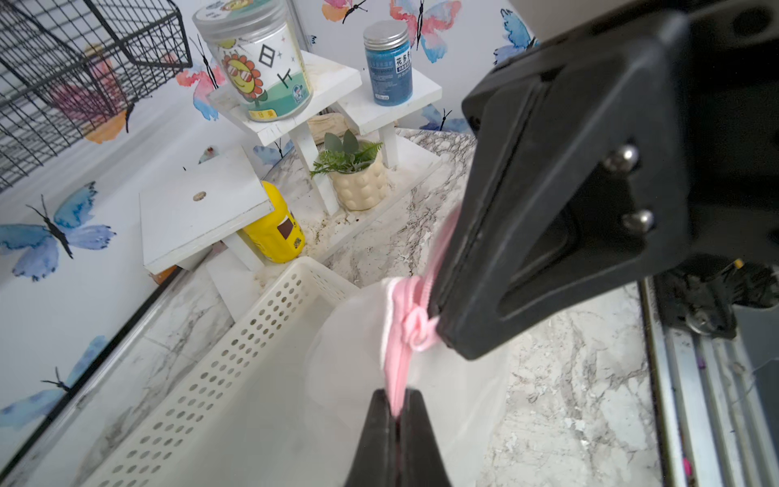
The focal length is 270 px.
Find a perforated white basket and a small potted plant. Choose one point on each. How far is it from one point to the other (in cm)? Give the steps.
Perforated white basket: pixel (255, 359), depth ≈ 37.5 cm
Small potted plant: pixel (350, 158), depth ≈ 43.4 cm
Gap across the image ≈ 30.2 cm
Depth gap = 43.4 − 37.5 = 5.9 cm
Distance = √(gap across the image² + depth gap²) = √(30.2² + 5.9²) = 30.8 cm
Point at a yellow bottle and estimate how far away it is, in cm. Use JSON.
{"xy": [274, 232], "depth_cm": 40.9}
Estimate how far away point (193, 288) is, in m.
0.48
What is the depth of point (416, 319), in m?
0.08
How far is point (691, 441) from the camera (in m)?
0.28
